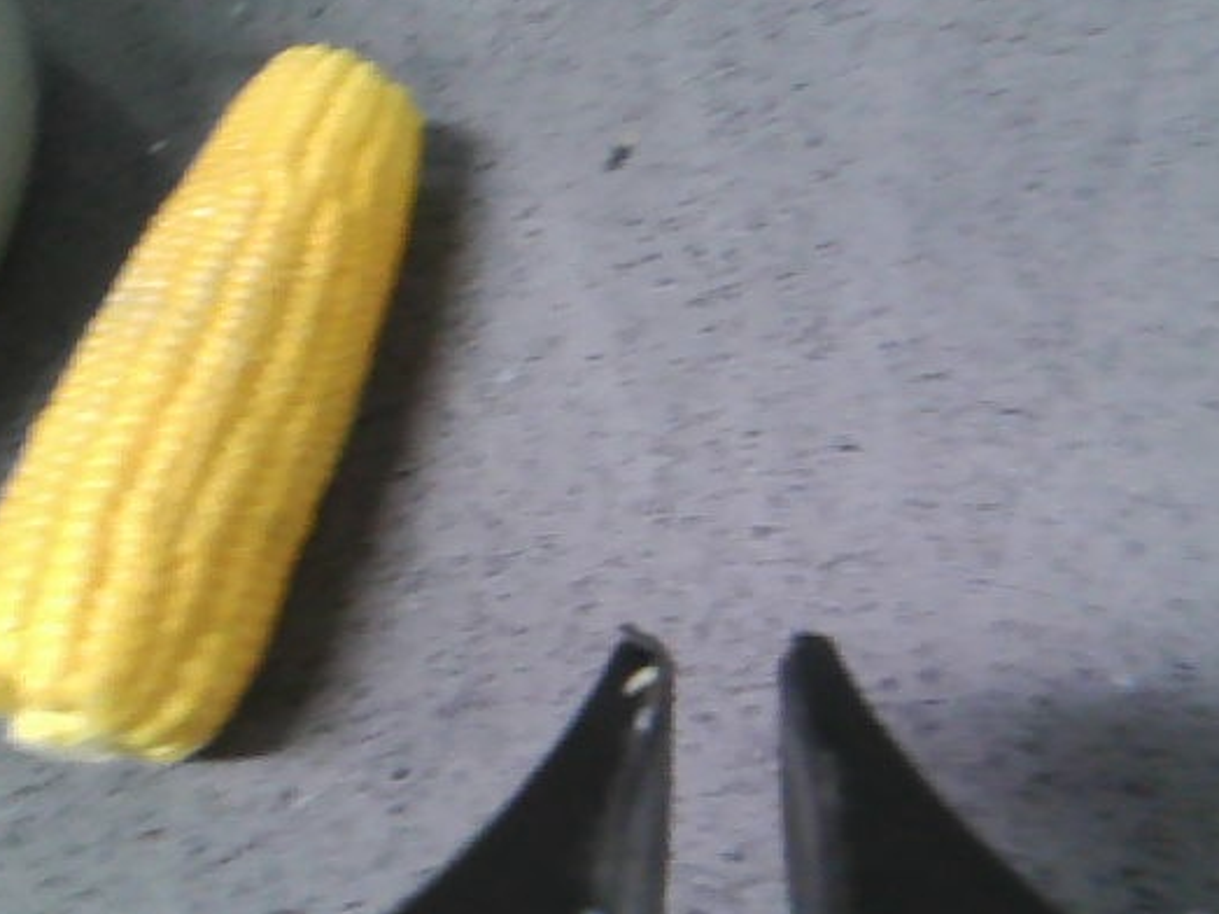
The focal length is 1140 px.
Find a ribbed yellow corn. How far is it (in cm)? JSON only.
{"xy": [148, 525], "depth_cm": 19.4}
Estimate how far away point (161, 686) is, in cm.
19.3
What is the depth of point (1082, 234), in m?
0.261
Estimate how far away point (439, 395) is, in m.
0.255
